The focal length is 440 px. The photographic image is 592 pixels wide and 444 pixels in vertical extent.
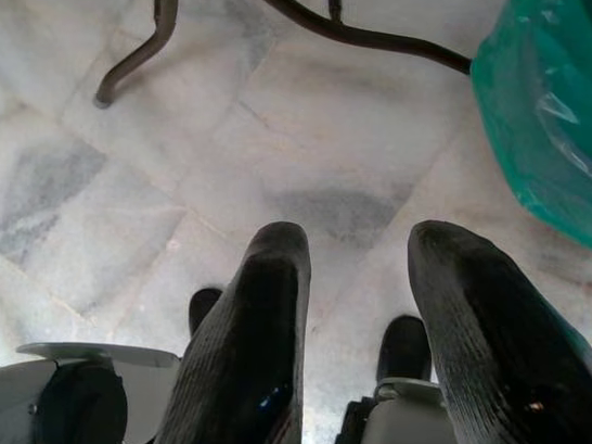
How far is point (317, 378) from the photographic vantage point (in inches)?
25.11

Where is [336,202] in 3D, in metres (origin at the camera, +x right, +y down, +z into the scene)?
(0.062, -0.029, 0.665)

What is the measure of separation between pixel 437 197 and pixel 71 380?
50.9 cm

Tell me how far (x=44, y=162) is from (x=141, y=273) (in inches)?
11.31

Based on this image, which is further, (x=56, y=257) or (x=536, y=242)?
(x=56, y=257)

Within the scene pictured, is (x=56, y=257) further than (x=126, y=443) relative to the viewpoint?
Yes

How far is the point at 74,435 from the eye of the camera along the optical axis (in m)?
0.314

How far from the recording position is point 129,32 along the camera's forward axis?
0.791 metres

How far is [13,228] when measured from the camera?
786mm

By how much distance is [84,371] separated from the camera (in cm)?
33.5

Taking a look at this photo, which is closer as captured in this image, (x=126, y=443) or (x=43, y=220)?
(x=126, y=443)

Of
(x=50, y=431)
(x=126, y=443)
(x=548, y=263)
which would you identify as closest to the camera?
(x=50, y=431)

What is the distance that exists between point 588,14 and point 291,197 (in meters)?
0.433

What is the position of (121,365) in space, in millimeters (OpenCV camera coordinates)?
(-149, 123, 379)

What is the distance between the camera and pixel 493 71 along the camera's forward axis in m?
0.407

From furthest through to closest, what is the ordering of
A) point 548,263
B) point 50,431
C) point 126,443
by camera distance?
point 548,263
point 126,443
point 50,431

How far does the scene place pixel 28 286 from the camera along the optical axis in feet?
2.503

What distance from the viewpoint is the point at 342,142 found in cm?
67.3

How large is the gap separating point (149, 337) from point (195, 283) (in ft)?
0.370

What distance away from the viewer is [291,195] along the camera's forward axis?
2.232ft

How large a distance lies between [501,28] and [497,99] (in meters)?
0.064

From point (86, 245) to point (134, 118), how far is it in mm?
232

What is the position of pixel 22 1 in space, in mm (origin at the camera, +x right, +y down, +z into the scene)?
(-551, -444, 875)
